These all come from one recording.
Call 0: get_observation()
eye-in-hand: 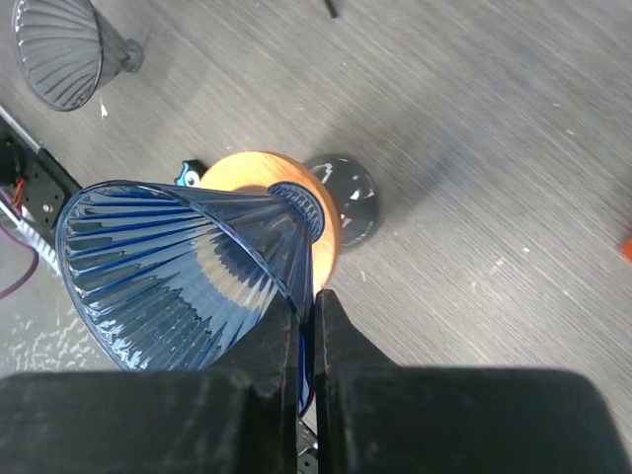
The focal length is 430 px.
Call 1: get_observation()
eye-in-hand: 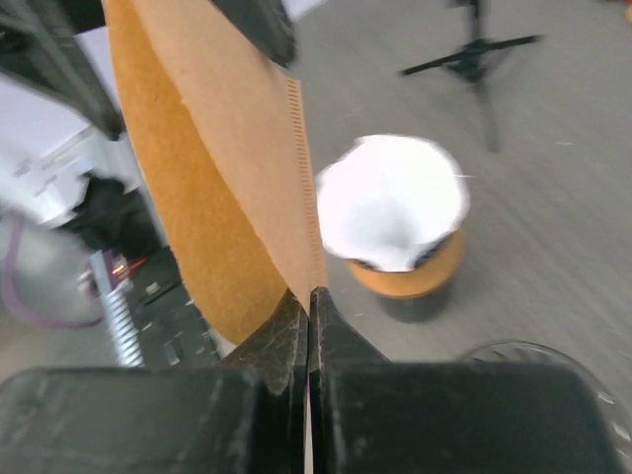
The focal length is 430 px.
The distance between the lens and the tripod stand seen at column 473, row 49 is 51.2 cm.
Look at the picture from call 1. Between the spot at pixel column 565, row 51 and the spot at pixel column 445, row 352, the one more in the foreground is the spot at pixel column 445, row 352.
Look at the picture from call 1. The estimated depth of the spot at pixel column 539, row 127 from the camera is 52.6 cm.
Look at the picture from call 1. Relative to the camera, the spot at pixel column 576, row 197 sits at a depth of 47.9 cm.
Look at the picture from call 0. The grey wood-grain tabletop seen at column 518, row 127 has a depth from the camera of 31.4 cm.
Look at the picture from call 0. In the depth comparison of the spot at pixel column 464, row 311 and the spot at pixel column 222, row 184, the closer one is the spot at pixel column 222, row 184.
